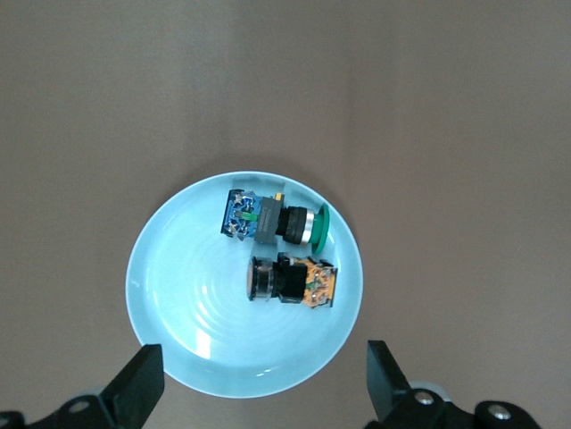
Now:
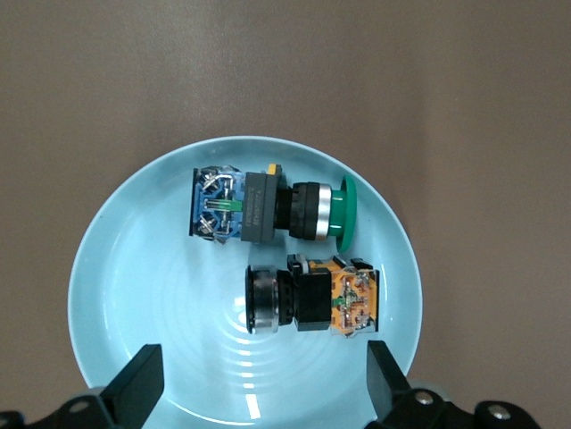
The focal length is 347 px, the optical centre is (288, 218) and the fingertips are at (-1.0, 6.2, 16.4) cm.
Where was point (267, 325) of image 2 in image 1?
[263, 297]
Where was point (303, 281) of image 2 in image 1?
[290, 270]
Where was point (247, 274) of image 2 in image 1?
[252, 262]
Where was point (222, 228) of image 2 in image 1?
[242, 230]
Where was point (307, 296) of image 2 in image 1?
[291, 280]
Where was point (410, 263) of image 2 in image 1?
[357, 265]
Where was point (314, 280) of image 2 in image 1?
[296, 270]
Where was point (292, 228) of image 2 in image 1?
[286, 235]
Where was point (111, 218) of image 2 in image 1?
[163, 216]
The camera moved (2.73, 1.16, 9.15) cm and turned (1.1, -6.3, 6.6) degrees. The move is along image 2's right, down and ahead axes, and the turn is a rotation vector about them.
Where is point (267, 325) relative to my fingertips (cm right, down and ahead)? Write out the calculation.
In image 1: (263, 297)
Lens distortion: small
Corrected for the turn = (263, 297) rotated by (-1.1, 6.3, -6.6) degrees = (311, 304)
Shift in x = 311 - 267 = 44 px
Pixels from centre = 311 - 288 = 23 px
Depth = (focal length · move right - pixels from centre · move ahead) / shift = (347 · 2.73 - 23 · 9.15) / 44 = (947.31 - 210.45) / 44 = 736.86 / 44 = 16.7 cm
Right of the camera = (x - centre x) · depth / focal length = (267 - 288) · 16.7 / 347 = -1.0 cm
Down from the camera = (y - centre y) · depth / focal length = (325 - 218) · 16.7 / 347 = 5.1 cm
From the fingertips = (right, down, depth) - fingertips = (-1.0, 5.1, 16.7) - (-1.0, 6.2, 16.4) = (0.0, -1.1, 0.3) cm
If I closed now, would that point be between the fingertips? yes
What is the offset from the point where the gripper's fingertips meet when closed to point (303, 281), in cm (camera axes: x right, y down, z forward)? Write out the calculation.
In image 1: (290, 270)
Lens distortion: small
Corrected for the turn = (290, 270) rotated by (-1.1, 6.3, -6.6) degrees = (335, 274)
Shift in x = 335 - 303 = 32 px
Pixels from centre = 335 - 288 = 47 px
Depth = (focal length · move right - pixels from centre · move ahead) / shift = (347 · 2.73 - 47 · 9.15) / 32 = (947.31 - 430.05) / 32 = 517.26 / 32 = 16.2 cm
Right of the camera = (x - centre x) · depth / focal length = (303 - 288) · 16.2 / 347 = 0.7 cm
Down from the camera = (y - centre y) · depth / focal length = (281 - 218) · 16.2 / 347 = 2.9 cm
From the fingertips = (right, down, depth) - fingertips = (0.7, 2.9, 16.2) - (-1.0, 6.2, 16.4) = (1.7, -3.3, -0.2) cm
If I closed now, would that point be between the fingertips? no
